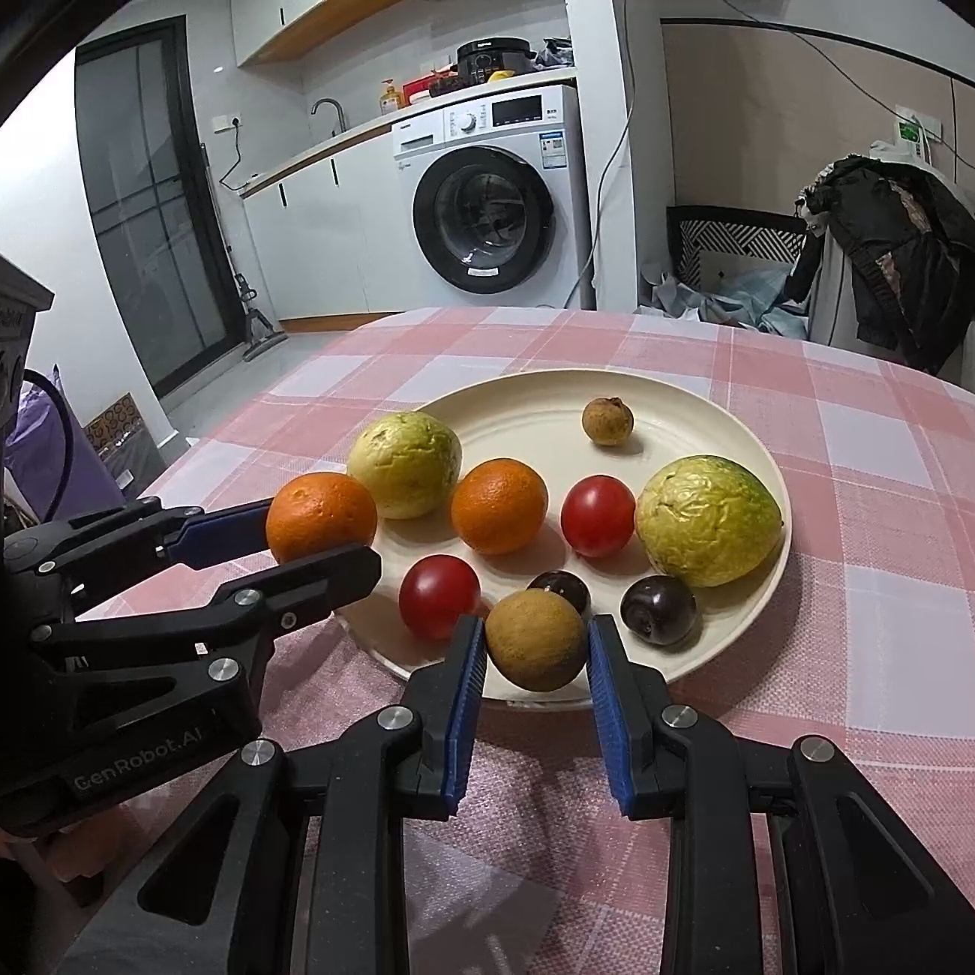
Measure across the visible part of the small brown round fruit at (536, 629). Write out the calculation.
Actual size ≈ 2.8 cm
Opposite edges: (536, 589), (536, 692)
Size in the image = 692 - 589 = 103 px
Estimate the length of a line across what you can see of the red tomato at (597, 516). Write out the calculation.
Actual size ≈ 3.3 cm
Opposite edges: (597, 475), (597, 559)
Size in the image = 559 - 475 = 84 px
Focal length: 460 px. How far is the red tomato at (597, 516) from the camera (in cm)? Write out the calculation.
Distance from the camera = focal length × actual size / size in the image = 460 × 3.3 / 84 = 18.1 cm
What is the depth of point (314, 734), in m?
0.14
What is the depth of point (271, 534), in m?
0.14
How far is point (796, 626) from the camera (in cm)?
15.6
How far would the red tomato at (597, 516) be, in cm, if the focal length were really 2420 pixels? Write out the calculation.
Distance from the camera = focal length × actual size / size in the image = 2420 × 3.3 / 84 = 95.1 cm
